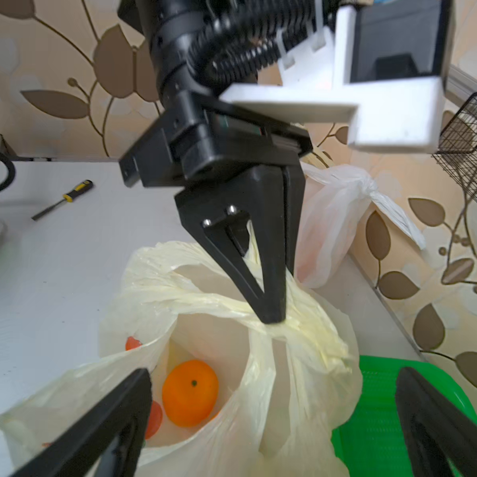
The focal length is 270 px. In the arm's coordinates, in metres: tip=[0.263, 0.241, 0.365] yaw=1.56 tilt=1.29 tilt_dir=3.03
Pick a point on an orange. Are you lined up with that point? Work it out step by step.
Orange: pixel (191, 384)
Spot straight below the gripper: (220, 442)
Error right in the image ≈ -0.011 m
Error up in the image ≈ 0.097 m
Image right, in the arm's axes = (cos(yaw), sin(yaw)) = (cos(1.56), sin(1.56)) = (0.011, 1.000)
Image up, in the arm's axes = (-sin(yaw), cos(yaw)) = (-1.000, 0.011)
Move = error right * image right + error up * image up = -0.011 * (0.011, 1.000) + 0.097 * (-1.000, 0.011) = (-0.097, -0.010) m
Goal = tip + move = (0.263, 0.241) + (-0.097, -0.010) = (0.166, 0.231) m
Distance to move = sqrt((-0.097)^2 + (-0.010)^2) = 0.098 m
Lined up (within 0.02 m)? 0.098 >= 0.02, so no
